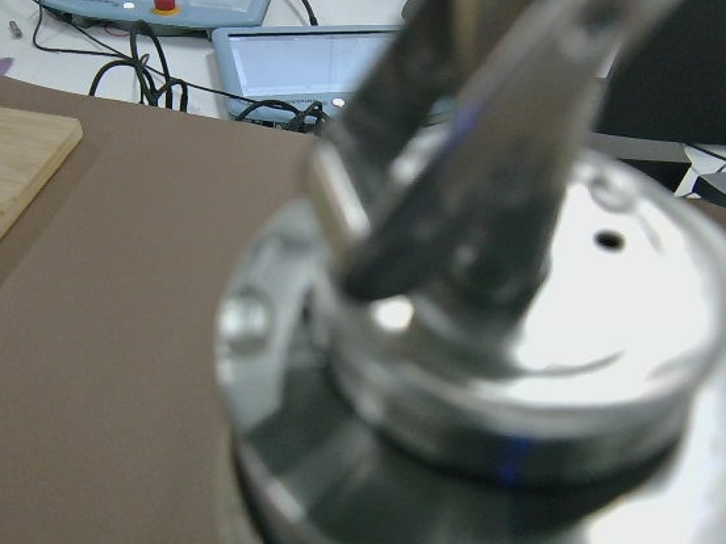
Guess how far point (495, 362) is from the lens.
11.9 cm
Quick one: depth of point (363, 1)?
98.9 cm
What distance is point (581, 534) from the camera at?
11.1 cm
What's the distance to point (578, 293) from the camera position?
12.9 cm
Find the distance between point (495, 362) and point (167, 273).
31.0 cm
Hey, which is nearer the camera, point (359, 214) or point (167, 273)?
point (359, 214)
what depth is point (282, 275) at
15.3 cm
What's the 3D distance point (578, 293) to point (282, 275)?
7.0 cm
